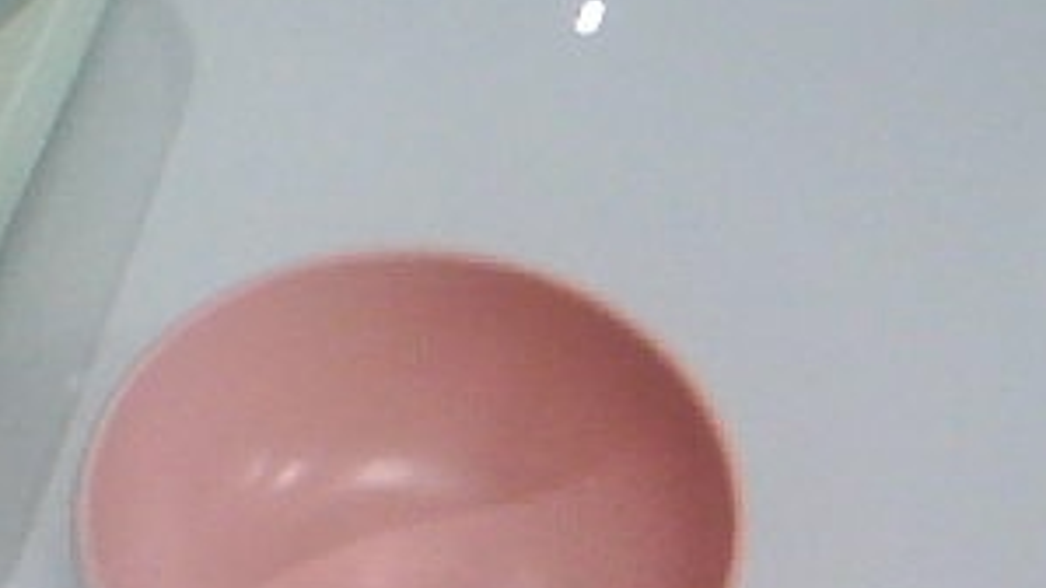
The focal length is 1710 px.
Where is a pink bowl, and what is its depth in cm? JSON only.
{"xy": [428, 460], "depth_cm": 38.5}
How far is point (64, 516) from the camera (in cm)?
40.7
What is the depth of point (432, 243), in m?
0.479
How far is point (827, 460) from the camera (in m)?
0.429
